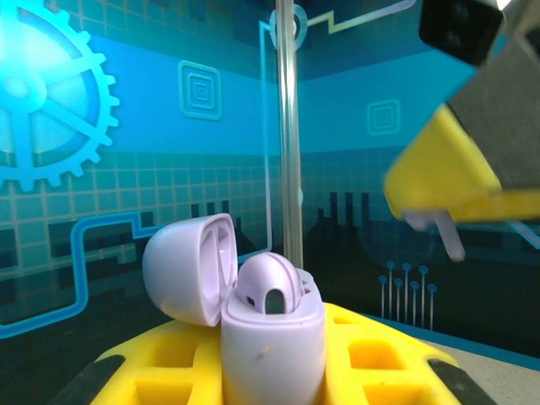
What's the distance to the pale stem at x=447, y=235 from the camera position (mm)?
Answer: 133 mm.
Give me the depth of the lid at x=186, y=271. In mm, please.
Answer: 60 mm.
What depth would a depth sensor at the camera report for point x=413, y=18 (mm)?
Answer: 682 mm.
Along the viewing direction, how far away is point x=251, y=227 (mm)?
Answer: 829 mm.
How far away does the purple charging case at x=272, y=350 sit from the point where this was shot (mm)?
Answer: 54 mm.
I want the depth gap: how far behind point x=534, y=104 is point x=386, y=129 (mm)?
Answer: 644 mm.
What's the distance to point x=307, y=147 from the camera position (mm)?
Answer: 888 mm.
